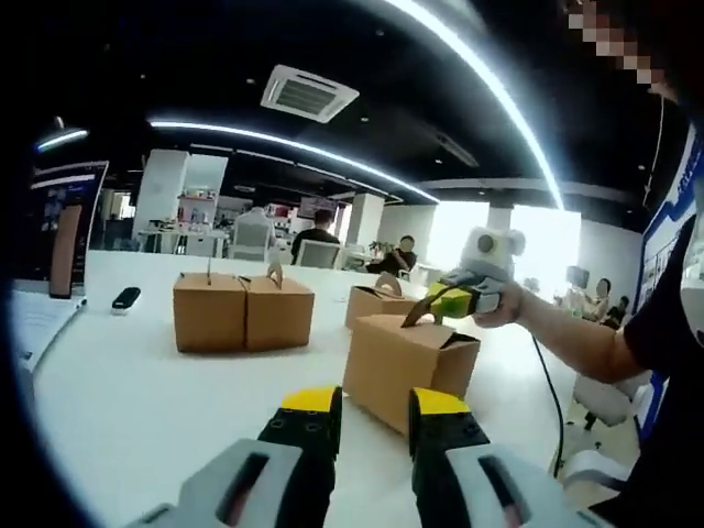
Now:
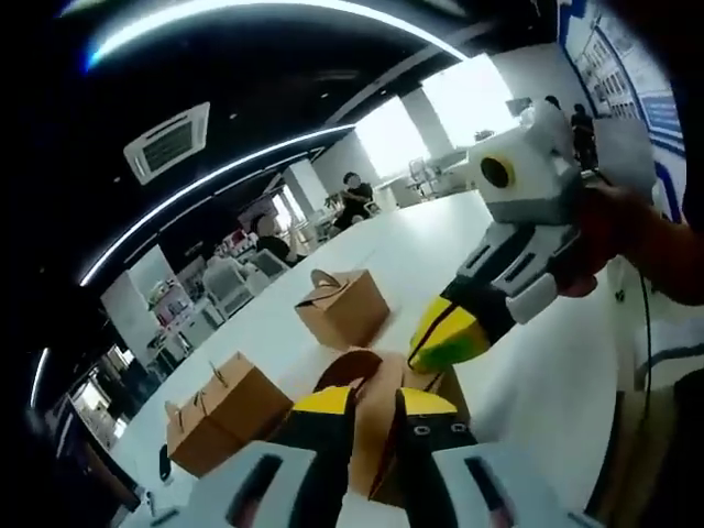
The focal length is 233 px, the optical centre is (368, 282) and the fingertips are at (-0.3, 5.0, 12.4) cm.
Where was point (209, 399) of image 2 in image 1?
[253, 285]
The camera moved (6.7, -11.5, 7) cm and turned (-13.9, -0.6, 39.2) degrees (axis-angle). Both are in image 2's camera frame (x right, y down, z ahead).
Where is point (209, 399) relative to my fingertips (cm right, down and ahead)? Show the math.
In image 1: (253, 285)
Lens distortion: too large to triangulate
Depth ≈ 21.6 cm
Right of the camera ≈ -20.2 cm
Down from the camera ≈ 14.9 cm
Offset = (right, down, depth) − fingertips = (-20.2, 14.9, 21.6) − (-0.3, 5.0, 12.4) = (-19.9, 9.9, 9.2) cm
Would the fingertips close on that exact spot? no
